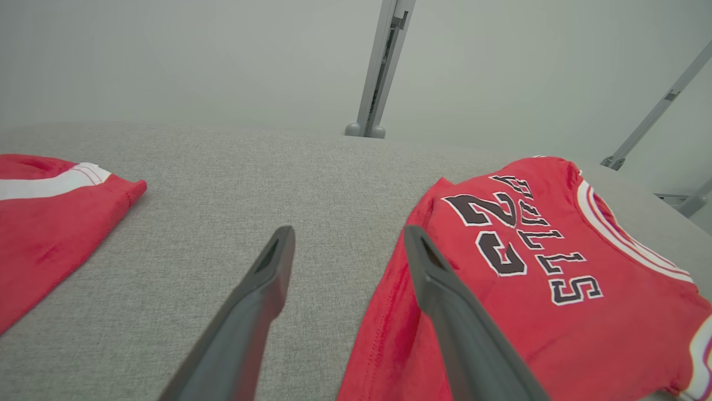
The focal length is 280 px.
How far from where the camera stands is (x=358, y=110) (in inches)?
28.76

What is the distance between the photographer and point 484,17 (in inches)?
25.14

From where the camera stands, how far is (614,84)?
82.0cm

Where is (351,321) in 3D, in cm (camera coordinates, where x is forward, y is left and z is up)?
(18.3, 0.3, -8.3)

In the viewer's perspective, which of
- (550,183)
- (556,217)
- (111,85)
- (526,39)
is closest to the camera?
(556,217)

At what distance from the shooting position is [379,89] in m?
0.709

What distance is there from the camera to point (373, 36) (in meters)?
0.625

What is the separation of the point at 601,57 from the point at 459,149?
0.674 meters

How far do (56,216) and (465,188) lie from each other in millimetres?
340

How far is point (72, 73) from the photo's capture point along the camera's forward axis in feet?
1.793

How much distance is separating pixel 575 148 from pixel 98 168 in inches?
49.59

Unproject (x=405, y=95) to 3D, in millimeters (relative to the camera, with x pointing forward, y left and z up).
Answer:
(727, -130, 273)

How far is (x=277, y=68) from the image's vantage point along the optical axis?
0.627 meters

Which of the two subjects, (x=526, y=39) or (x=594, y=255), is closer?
(x=594, y=255)

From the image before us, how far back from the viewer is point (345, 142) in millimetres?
403

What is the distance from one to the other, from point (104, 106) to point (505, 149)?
109.9 centimetres

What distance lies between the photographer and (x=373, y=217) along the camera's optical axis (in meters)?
0.265

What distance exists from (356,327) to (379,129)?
653 mm

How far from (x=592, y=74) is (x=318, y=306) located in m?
1.033

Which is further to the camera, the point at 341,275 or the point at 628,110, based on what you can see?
the point at 628,110

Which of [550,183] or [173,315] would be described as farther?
[550,183]

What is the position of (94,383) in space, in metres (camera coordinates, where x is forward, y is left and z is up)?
(0.131, 0.137, -0.095)

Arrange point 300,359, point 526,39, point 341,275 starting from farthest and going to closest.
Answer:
point 526,39 → point 341,275 → point 300,359
